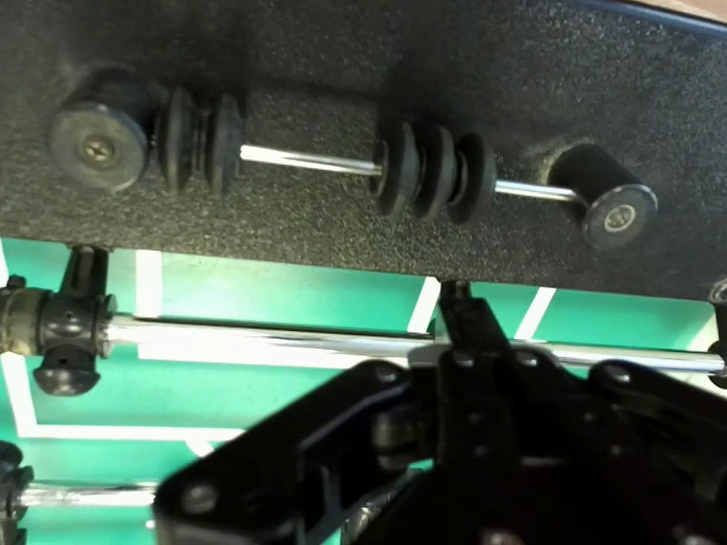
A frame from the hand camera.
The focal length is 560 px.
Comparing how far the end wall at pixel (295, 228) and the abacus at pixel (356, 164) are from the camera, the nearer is the abacus.
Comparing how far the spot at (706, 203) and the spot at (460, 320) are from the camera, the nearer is the spot at (460, 320).
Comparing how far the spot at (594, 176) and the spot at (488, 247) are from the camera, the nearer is the spot at (594, 176).
